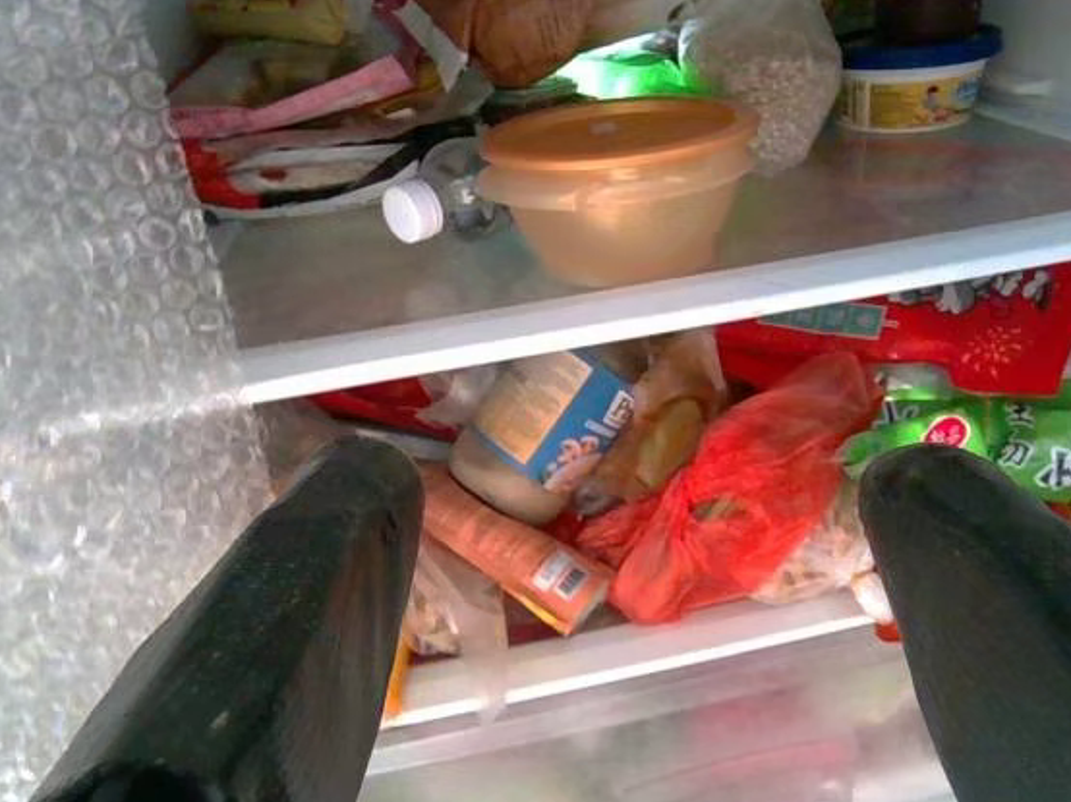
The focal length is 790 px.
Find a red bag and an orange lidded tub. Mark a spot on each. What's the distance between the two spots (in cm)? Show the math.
Red bag: at (743, 497), depth ≈ 44.7 cm
Orange lidded tub: at (615, 171), depth ≈ 30.9 cm
Offset across the image ≈ 15.6 cm
Depth offset = 44.7 − 30.9 = 13.8 cm
Distance = √(offset across the image² + depth offset²) = √(15.6² + 13.8²) = 20.8 cm
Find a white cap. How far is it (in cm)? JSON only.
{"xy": [424, 207], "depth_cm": 38.0}
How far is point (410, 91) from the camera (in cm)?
46.1
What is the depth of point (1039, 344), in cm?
41.3
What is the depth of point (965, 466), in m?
0.089
